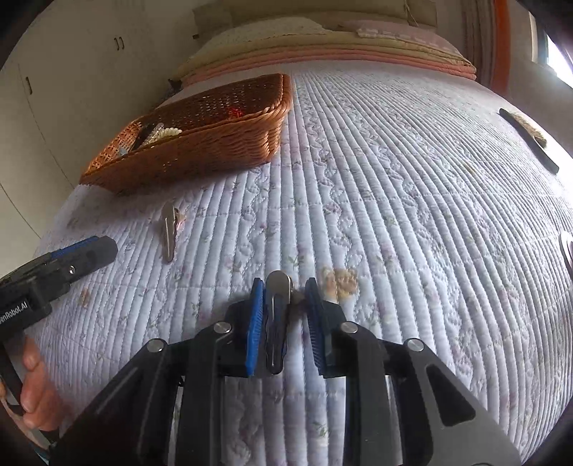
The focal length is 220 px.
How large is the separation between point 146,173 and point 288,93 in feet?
0.56

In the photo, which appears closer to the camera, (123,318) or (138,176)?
(123,318)

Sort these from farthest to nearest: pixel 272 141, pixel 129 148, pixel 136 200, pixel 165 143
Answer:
pixel 129 148
pixel 136 200
pixel 272 141
pixel 165 143

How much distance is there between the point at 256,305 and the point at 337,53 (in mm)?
1181

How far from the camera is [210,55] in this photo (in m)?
0.81

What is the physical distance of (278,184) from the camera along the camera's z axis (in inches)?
7.67

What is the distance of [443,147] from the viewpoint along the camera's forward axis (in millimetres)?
208

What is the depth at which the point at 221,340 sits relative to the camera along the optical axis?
0.07 meters

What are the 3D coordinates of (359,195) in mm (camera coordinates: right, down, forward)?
(60, -31, 171)

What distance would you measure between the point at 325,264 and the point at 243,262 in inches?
2.12

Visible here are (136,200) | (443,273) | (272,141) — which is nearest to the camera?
(443,273)

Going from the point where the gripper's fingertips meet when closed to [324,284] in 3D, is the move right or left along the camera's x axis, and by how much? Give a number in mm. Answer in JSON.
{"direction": "right", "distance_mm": 22}

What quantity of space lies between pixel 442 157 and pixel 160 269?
30.2 centimetres

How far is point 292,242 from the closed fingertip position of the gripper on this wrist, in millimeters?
37

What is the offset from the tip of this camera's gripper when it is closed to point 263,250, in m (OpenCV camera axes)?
(-0.016, -0.025, 0.021)

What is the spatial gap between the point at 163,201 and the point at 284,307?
0.580 feet

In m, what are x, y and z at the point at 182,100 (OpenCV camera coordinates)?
(-0.164, -0.211, 0.279)

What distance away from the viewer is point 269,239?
15.4 cm

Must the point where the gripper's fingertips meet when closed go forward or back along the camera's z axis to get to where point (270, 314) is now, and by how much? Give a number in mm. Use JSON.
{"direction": "back", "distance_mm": 24}

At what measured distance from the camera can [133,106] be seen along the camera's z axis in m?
1.16

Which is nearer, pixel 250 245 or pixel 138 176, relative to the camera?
pixel 250 245

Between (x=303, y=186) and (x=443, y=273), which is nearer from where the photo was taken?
(x=443, y=273)

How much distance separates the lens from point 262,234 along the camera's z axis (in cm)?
15.9

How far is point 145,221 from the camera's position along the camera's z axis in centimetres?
19.4

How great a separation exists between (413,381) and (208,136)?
0.632ft

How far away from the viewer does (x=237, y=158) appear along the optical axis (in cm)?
20.1

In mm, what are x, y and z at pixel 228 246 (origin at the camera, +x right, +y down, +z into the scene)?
(-41, 9, 157)
